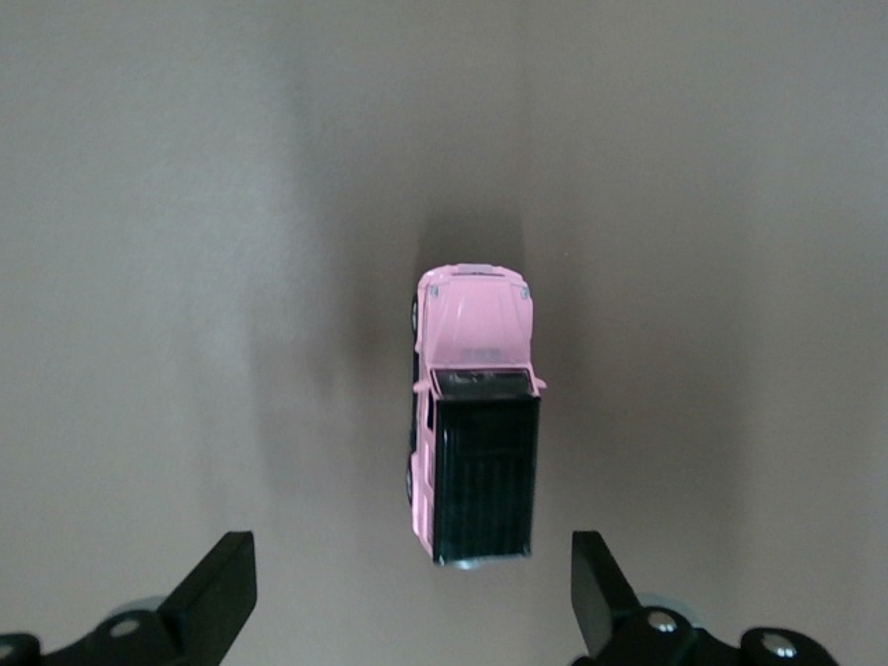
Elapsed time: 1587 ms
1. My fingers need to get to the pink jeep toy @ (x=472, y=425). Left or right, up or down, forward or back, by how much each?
Right 20 mm, then up 25 mm, then forward 46 mm.
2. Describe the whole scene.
A pink toy vehicle with a black roof sits on a plain greyish surface, seen from above. Two black gripper fingers reach in from the bottom corners, one on each side.
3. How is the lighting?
The lighting is dim and uneven, with soft shadows and a brighter patch on the left.
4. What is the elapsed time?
The elapsed time is 1587 ms.
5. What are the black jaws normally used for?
They are normally used for gripping and picking up objects.
